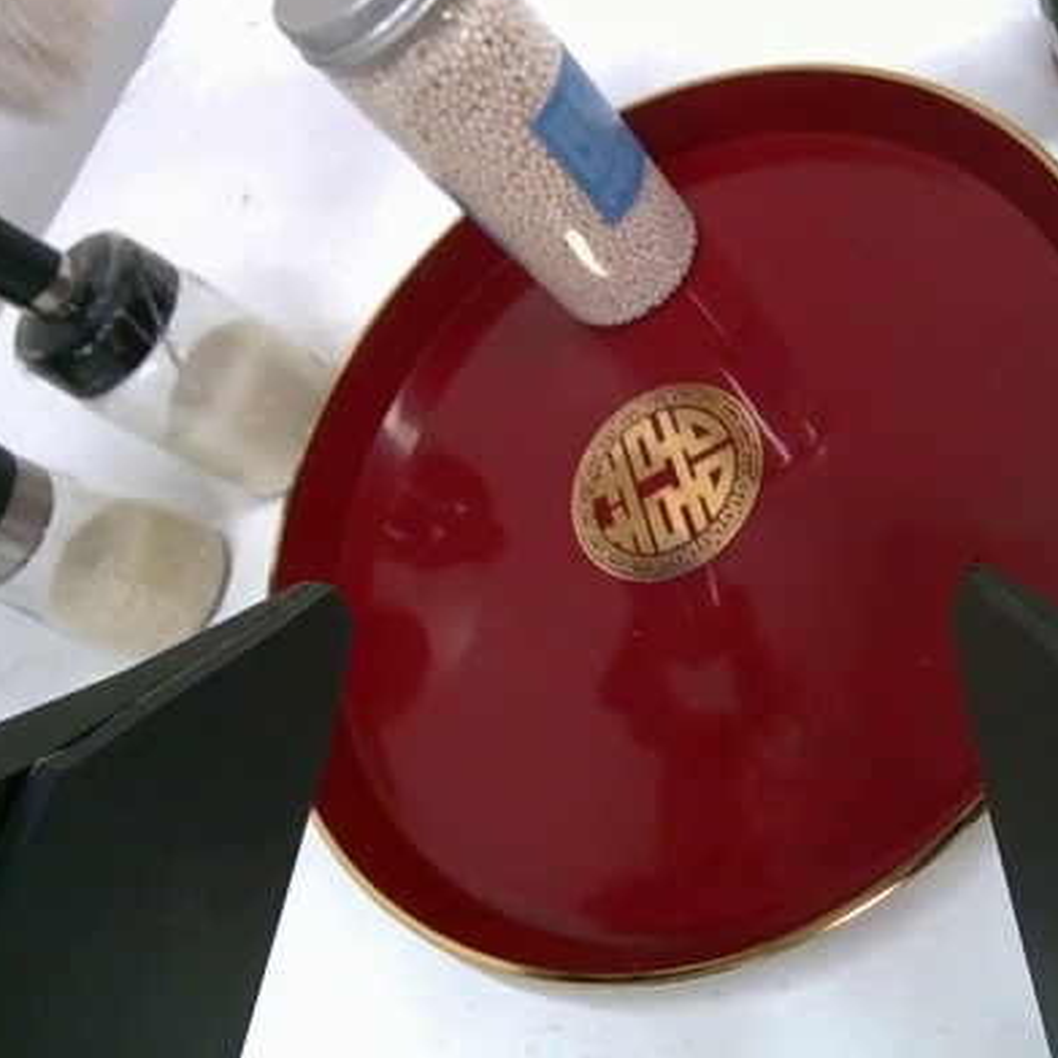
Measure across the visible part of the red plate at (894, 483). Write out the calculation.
Actual size ≈ 28.8 cm
Edge pixels: (423, 933), (985, 111)
Apparent size = √((985 − 423)² + (933 − 111)²) = 996 px
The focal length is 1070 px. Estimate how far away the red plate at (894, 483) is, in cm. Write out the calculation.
Distance = focal length × actual size / apparent size = 1070 × 28.8 / 996 = 30.9 cm
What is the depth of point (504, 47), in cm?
29.6
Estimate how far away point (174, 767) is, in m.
0.099
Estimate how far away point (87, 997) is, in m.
0.085
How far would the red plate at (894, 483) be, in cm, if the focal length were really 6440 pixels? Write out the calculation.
Distance = focal length × actual size / apparent size = 6440 × 28.8 / 996 = 186.2 cm
